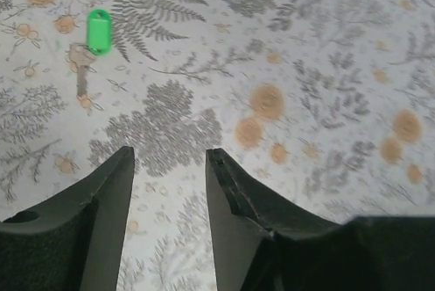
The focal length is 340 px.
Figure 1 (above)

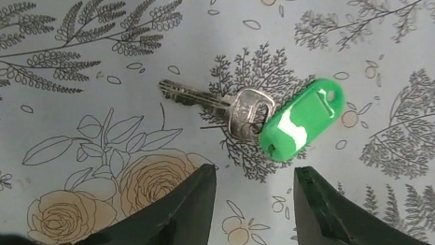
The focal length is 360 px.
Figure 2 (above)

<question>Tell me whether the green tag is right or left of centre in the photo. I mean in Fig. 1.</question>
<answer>left</answer>
